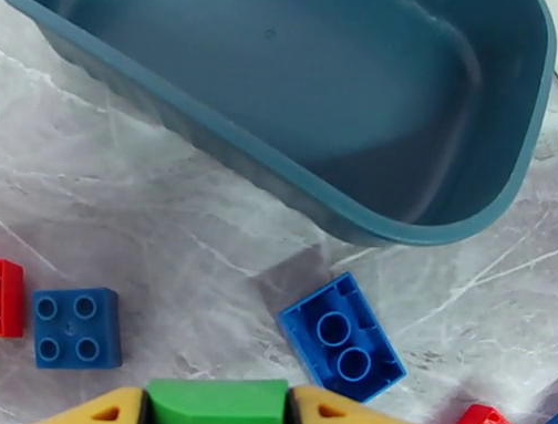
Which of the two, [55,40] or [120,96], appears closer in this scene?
[55,40]

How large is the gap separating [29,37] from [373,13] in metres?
0.188

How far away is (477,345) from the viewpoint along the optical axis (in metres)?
0.196

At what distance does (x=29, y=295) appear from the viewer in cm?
17.9

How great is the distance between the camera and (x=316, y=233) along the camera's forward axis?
20.1cm

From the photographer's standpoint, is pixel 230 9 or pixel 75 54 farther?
pixel 230 9

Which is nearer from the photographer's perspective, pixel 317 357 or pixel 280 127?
pixel 317 357

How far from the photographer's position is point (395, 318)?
0.641 feet

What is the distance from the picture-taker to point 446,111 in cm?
22.1

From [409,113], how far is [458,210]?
0.070 m

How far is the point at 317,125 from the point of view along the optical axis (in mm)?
210

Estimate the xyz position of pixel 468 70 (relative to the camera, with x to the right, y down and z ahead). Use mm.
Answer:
(104, -73, 226)

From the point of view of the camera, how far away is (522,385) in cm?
19.3

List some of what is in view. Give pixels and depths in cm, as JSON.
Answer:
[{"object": "long blue brick", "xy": [341, 352], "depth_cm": 16.9}]

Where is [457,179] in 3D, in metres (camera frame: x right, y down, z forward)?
(0.082, -0.013, 0.201)

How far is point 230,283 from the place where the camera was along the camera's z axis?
19.2cm

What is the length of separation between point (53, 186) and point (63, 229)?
2.1cm

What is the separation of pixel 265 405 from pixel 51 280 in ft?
0.457
